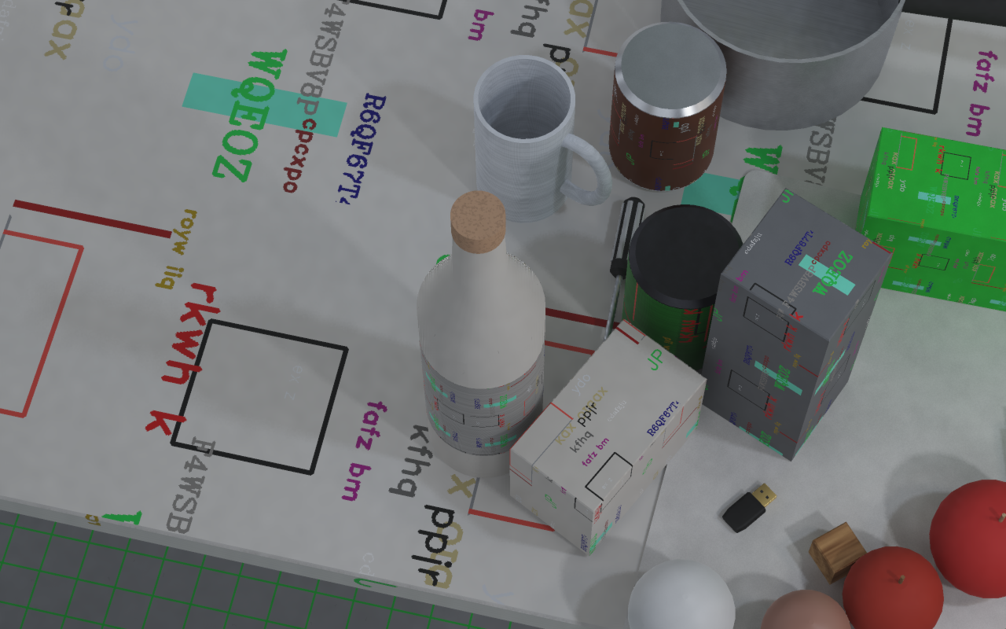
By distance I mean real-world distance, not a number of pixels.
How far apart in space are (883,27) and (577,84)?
225 mm

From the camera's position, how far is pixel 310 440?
1.45m

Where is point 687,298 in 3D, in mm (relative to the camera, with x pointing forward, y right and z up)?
(1366, 115, 10)

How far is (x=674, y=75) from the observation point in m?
1.44

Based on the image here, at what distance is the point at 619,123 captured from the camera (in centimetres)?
147.4

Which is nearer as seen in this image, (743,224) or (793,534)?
(793,534)

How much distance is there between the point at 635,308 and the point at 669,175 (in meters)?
0.13

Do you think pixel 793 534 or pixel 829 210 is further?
pixel 829 210

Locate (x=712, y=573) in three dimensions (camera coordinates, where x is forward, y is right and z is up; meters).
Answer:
(1.350, 0.130, -0.160)

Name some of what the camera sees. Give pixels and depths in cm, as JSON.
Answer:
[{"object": "mug", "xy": [537, 163], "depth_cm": 144.0}, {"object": "box", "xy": [790, 322], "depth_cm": 127.4}]

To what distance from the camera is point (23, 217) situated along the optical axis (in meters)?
1.52

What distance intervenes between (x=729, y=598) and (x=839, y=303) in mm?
205

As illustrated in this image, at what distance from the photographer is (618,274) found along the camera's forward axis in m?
1.49

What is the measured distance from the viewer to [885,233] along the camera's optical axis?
4.661 feet

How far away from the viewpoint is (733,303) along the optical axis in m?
1.30

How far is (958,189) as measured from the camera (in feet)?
4.63

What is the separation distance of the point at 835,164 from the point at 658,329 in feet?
0.72

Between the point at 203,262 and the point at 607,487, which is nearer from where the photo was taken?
the point at 607,487
